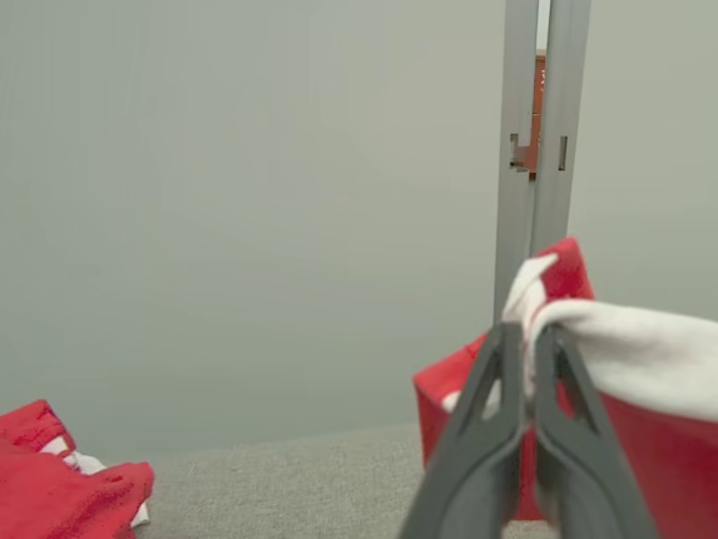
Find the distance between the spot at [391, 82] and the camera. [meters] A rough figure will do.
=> 0.57m.
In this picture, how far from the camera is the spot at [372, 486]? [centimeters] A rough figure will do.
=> 32cm.
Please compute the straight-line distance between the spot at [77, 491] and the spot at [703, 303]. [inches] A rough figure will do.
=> 26in.
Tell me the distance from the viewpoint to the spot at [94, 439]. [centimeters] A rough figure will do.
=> 69cm.
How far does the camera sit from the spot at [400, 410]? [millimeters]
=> 691mm.
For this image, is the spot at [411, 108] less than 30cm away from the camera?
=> No.
